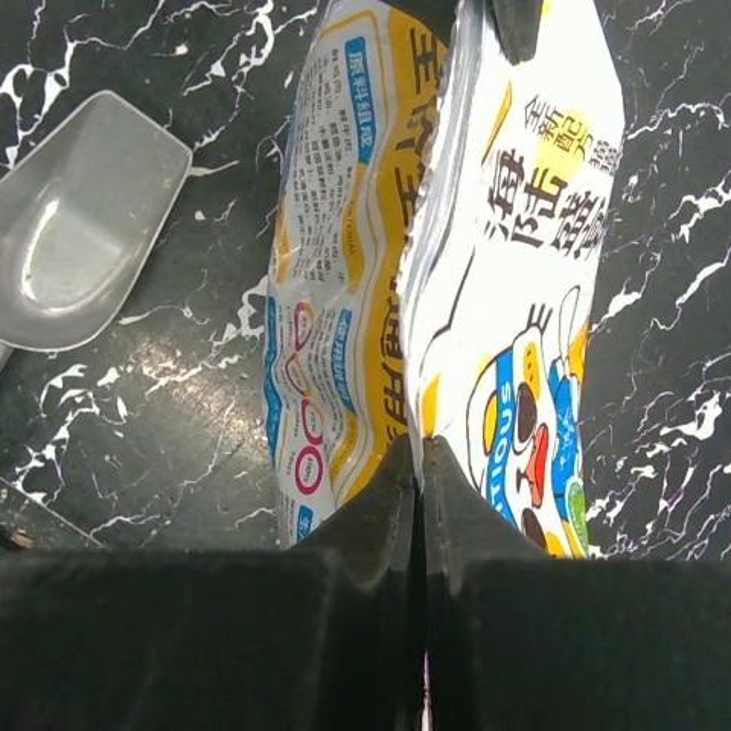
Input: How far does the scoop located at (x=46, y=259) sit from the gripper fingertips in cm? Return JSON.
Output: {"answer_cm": 29.0}
